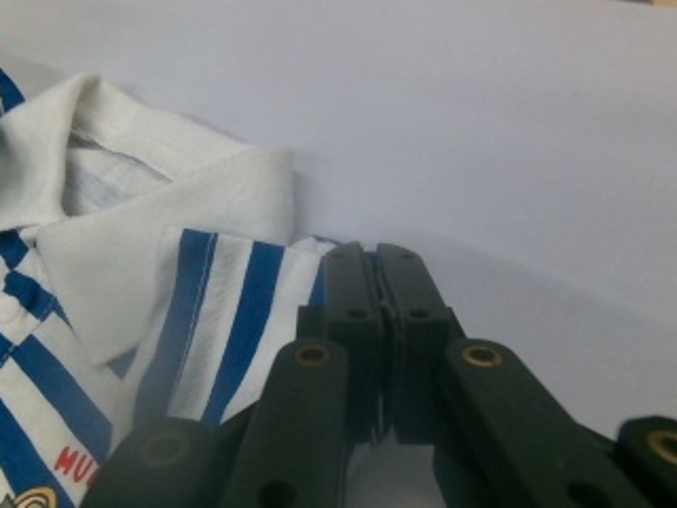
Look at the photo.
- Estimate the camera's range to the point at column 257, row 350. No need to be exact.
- 10 cm from the camera.
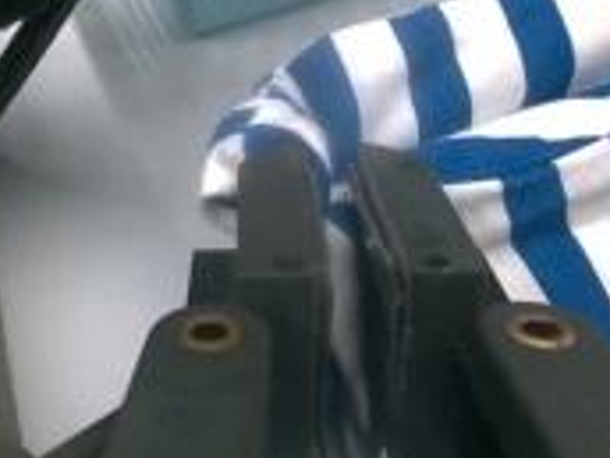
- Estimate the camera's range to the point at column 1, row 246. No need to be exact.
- 24 cm from the camera.
